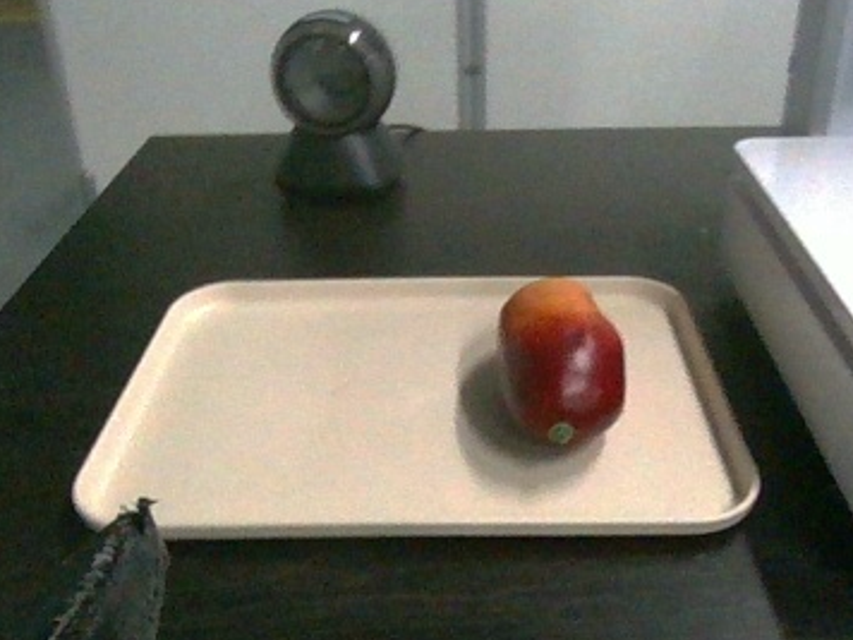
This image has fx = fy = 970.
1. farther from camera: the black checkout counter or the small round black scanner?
the small round black scanner
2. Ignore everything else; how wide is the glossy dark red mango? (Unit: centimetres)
approx. 6 centimeters
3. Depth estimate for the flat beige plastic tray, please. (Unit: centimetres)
approx. 47 centimeters
